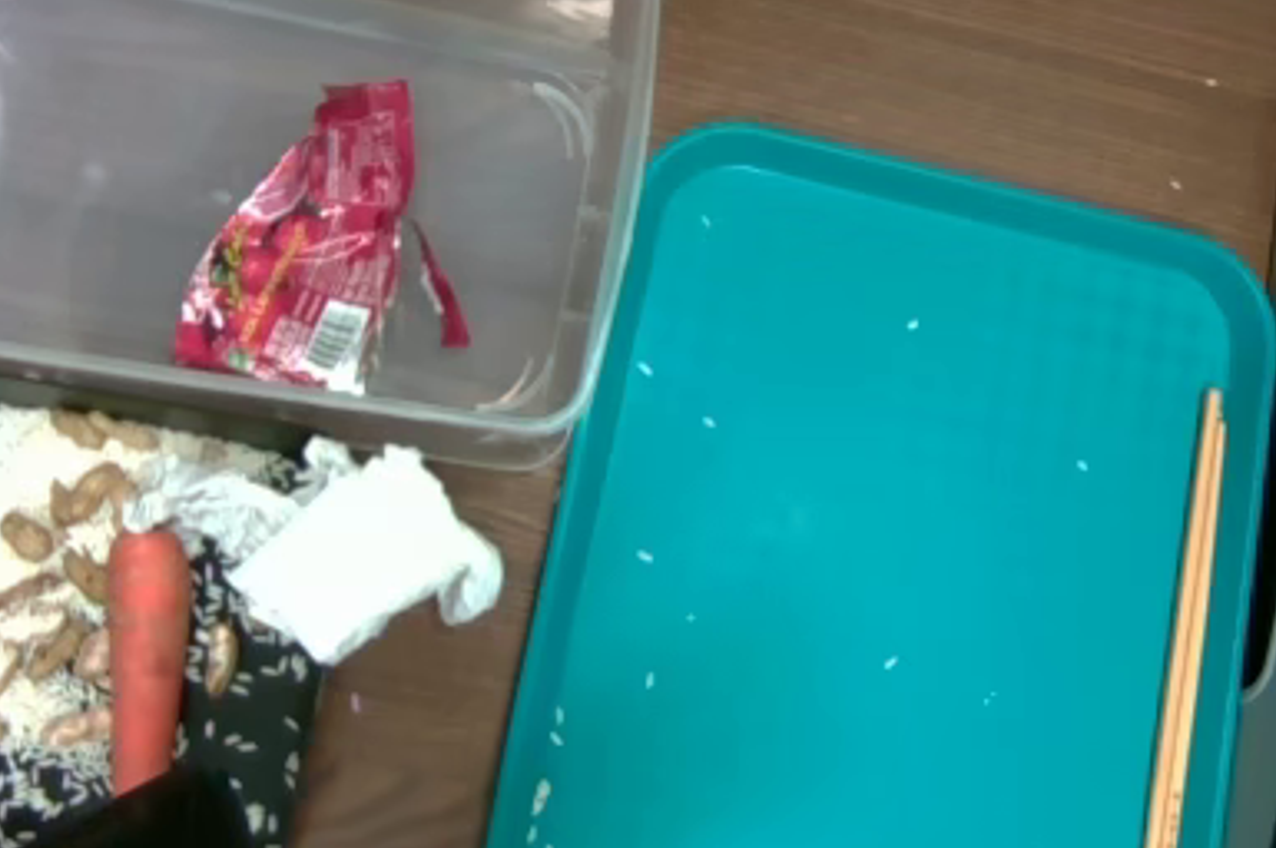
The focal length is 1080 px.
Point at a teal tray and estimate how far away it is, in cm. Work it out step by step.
Location: (860, 508)
Edges: (546, 573), (1236, 658)
Span in the image = √((1236 − 546)² + (658 − 573)²) = 695 px
Physical span ≈ 30.4 cm
Distance from the camera = focal length × physical span ÷ span in the image = 1080 × 30.4 ÷ 695 = 47.2 cm
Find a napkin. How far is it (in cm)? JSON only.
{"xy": [379, 544], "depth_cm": 38.1}
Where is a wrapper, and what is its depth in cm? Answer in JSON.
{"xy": [313, 243], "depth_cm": 42.3}
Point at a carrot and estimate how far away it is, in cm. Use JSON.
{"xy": [147, 657], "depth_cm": 39.5}
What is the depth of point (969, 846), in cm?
45.6
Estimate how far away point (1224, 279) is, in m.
0.498
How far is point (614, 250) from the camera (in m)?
0.362
